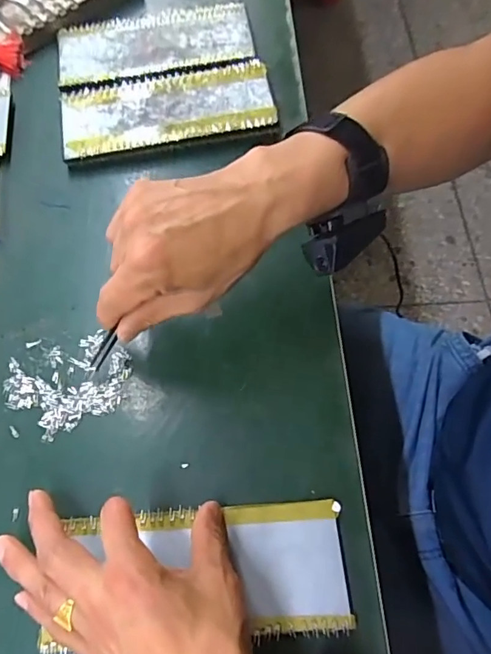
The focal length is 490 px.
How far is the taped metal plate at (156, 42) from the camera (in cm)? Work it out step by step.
Edges: (58, 62), (251, 28)
True size: about 20.0 cm
Apparent size = sqrt((251 - 58)^2 + (62 - 28)^2) = 196 px
Depth = focal length * true size / apparent size = 490 * 20.0 / 196 = 50.0 cm
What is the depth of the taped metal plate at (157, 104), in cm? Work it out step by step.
Edges: (61, 130), (271, 93)
True size: about 20.3 cm
Apparent size = sqrt((271 - 61)^2 + (130 - 93)^2) = 213 px
Depth = focal length * true size / apparent size = 490 * 20.3 / 213 = 46.7 cm
